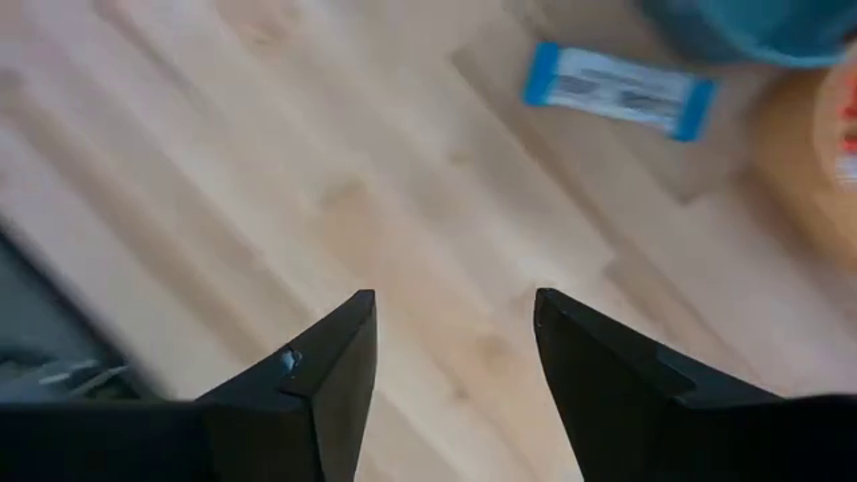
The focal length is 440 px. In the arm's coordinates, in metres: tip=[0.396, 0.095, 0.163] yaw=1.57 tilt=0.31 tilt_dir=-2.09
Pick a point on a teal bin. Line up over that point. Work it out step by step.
Teal bin: pixel (784, 32)
Going straight down, the gripper lands at: (516, 216)
Error right in the picture ≈ 0.123 m
Error up in the picture ≈ 0.095 m
Picture right, in the arm's axes = (cos(yaw), sin(yaw)) = (cos(1.57), sin(1.57)) = (0.001, 1.000)
Picture up, in the arm's axes = (-sin(yaw), cos(yaw)) = (-1.000, 0.001)
Move = error right × picture right + error up × picture up = 0.123 × (0.001, 1.000) + 0.095 × (-1.000, 0.001) = (-0.095, 0.123) m
New position = tip + move = (0.396, 0.095) + (-0.095, 0.123) = (0.301, 0.218) m
Length of the move = √((-0.095)² + 0.123²) = 0.155 m
Lined up before moving (within 0.02 m)? 0.155 ≥ 0.02, so no
